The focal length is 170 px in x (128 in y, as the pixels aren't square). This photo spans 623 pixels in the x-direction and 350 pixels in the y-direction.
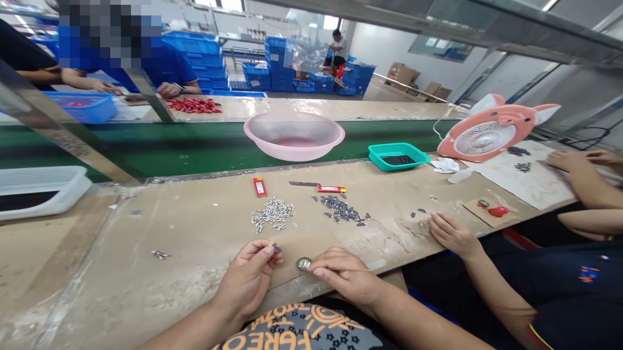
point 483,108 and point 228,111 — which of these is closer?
point 483,108

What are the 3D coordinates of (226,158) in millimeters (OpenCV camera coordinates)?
(-284, -71, 569)

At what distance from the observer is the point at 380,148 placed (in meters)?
0.626

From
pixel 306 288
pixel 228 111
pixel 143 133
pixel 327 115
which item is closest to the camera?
pixel 306 288

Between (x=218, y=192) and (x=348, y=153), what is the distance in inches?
19.27

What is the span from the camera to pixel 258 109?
2.952ft

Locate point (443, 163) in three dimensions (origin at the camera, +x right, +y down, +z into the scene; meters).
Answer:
(0.524, -0.057, 0.651)

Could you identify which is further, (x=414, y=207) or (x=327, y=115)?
(x=327, y=115)

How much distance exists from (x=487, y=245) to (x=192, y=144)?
125.4cm

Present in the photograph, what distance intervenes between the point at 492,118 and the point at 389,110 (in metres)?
0.652

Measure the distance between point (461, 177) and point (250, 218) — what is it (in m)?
0.719

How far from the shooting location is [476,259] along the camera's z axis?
35.6cm

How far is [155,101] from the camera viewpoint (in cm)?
62.4

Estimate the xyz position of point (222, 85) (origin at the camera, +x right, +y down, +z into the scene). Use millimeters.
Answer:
(-847, -1138, 1670)

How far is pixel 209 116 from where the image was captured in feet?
2.530

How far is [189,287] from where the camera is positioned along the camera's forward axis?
28.7cm

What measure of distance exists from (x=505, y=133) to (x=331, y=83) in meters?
3.116

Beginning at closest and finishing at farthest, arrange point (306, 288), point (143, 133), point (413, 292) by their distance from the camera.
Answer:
point (306, 288)
point (413, 292)
point (143, 133)

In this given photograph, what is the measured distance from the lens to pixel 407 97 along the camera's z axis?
3.926m

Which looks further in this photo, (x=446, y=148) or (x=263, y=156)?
(x=446, y=148)

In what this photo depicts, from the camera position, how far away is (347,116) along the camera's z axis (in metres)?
0.957

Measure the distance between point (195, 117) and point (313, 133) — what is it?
1.781 feet

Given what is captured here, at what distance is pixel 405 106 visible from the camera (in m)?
1.298
